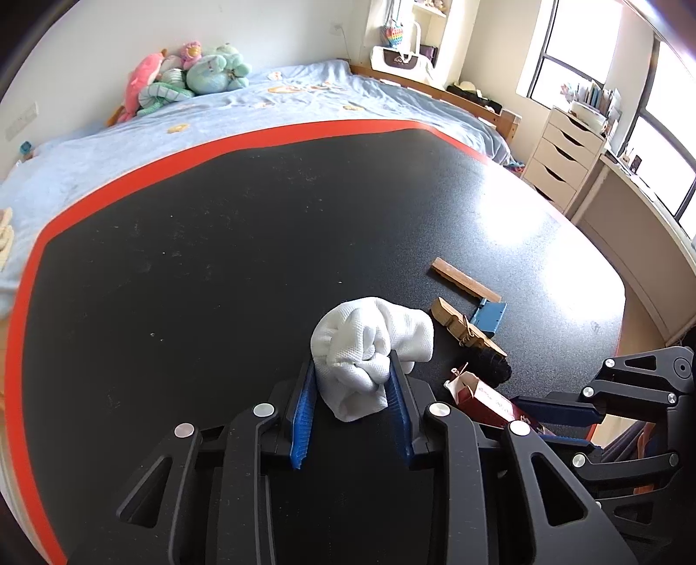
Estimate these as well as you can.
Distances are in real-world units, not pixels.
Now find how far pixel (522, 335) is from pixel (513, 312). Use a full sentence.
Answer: Going straight from pixel (513, 312) to pixel (522, 335) covers 20mm.
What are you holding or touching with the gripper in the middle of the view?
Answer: I have a crumpled white cloth between the blue-padded fingers.
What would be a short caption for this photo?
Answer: Robot grippers at a black table in a bedroom
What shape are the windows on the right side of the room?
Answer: Tall and rectangular
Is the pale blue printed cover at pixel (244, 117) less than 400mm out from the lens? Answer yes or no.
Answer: No.
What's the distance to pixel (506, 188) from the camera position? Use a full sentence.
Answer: The camera sees pixel (506, 188) at a depth of 316mm.
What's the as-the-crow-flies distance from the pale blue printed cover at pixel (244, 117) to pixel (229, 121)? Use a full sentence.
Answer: Taking depth into account, the pale blue printed cover at pixel (244, 117) and pixel (229, 121) are 46mm apart.
